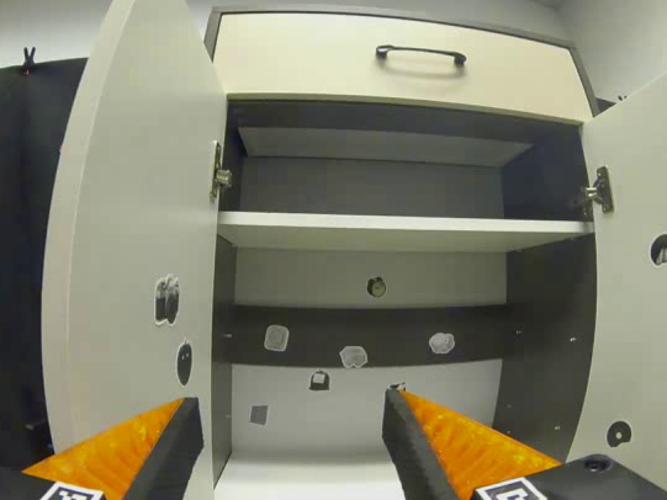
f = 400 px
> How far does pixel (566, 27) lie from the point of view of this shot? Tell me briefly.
64.3 inches or so.
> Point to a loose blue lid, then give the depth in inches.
I don't see a loose blue lid.
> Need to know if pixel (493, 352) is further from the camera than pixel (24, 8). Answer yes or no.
No.
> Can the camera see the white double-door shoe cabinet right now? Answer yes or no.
Yes.
